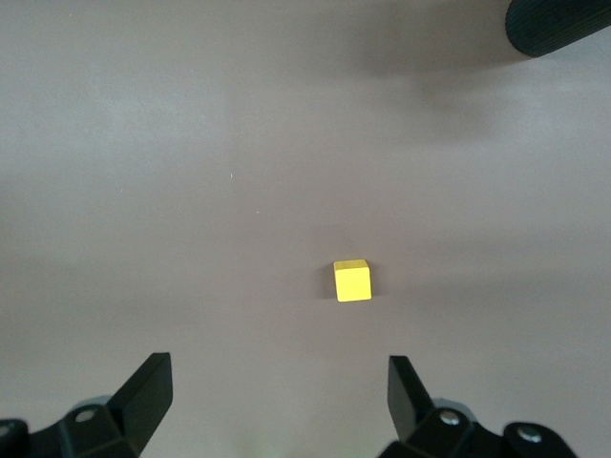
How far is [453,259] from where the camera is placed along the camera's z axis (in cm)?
58.0

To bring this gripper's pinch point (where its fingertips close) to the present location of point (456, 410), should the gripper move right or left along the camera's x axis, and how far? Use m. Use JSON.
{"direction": "right", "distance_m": 0.054}

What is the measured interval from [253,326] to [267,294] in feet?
0.203

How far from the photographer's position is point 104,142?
1.835ft

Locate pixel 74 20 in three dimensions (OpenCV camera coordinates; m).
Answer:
(-0.337, -0.304, 0.529)

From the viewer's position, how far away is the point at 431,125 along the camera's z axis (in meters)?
0.544

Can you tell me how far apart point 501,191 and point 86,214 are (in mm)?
647

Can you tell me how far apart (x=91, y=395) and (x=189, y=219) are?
1.200ft

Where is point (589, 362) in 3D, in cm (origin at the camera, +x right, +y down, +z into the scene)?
(46.6, 21.8, 60.5)

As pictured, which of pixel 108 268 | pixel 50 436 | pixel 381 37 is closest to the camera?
pixel 50 436

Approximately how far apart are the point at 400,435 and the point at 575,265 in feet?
1.946

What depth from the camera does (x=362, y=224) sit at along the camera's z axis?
1.881 ft

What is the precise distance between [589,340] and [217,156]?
66.6 cm

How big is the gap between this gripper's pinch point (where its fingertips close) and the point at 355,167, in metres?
0.432

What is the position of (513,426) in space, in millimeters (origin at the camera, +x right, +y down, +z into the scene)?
(55, 53, 98)

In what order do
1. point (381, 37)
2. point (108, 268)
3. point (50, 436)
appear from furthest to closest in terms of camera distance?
point (108, 268)
point (381, 37)
point (50, 436)

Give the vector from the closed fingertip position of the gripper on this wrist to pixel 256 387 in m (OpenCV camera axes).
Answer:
(-0.077, 0.209, 0.465)

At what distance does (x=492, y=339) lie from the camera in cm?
60.2

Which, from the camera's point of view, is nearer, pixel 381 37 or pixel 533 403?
pixel 381 37

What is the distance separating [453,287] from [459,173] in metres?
0.181

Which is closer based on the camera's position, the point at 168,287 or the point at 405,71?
the point at 405,71

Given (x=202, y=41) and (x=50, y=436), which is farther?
(x=202, y=41)

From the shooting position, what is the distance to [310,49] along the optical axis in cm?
52.9

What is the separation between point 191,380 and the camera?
629 mm

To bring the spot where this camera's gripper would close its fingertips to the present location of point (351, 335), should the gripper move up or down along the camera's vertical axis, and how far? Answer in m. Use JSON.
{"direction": "down", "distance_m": 0.113}

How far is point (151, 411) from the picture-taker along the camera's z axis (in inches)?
5.15

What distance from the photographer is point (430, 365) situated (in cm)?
61.3
